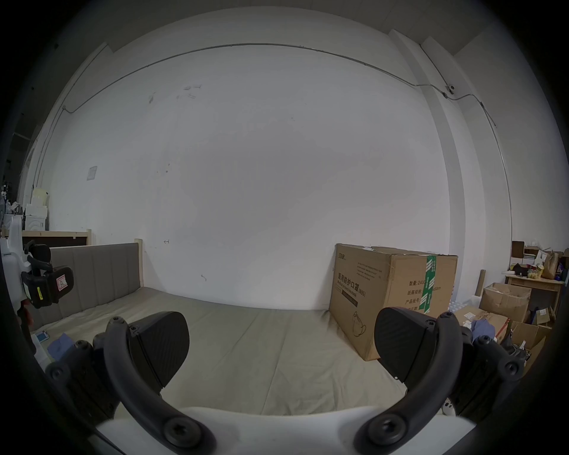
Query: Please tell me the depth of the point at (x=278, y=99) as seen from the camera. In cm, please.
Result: About 115 cm from the camera.
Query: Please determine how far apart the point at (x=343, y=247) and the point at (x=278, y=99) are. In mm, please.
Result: ~1294 mm
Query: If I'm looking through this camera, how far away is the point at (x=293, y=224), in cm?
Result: Its depth is about 115 cm.
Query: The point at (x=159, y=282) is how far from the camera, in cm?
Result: 106 cm, roughly.
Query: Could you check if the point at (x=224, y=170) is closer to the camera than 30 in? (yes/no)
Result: no
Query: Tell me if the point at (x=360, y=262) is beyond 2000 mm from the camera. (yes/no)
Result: no
